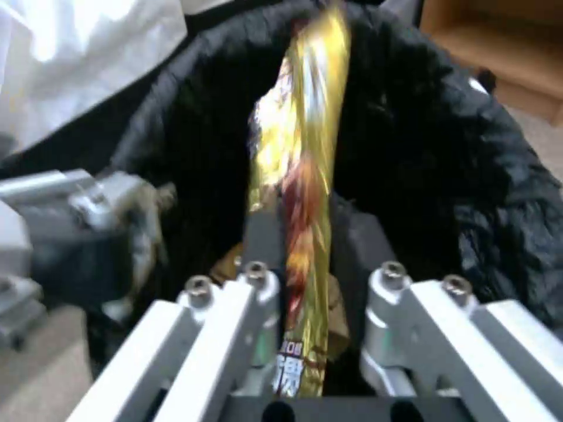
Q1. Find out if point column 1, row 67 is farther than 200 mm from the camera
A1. Yep.

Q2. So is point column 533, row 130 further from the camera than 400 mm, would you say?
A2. Yep.

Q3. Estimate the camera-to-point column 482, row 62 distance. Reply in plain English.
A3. Around 811 mm.

